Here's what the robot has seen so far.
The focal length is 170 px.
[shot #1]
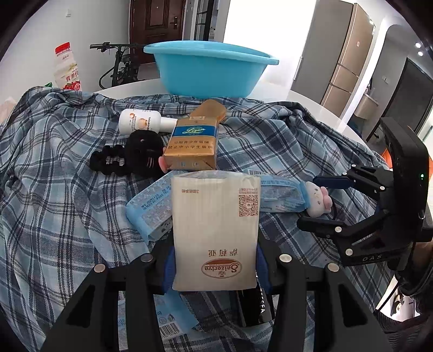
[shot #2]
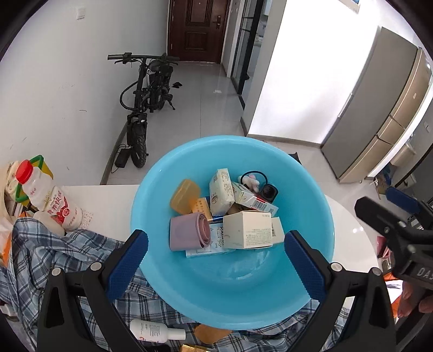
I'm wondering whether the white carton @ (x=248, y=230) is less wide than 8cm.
yes

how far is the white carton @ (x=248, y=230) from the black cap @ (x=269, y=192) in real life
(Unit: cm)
10.0cm

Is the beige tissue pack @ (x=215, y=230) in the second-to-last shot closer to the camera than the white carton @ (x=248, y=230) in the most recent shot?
yes

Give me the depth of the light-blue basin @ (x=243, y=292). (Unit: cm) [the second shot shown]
22.7cm

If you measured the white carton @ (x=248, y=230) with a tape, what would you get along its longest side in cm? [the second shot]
8.0cm

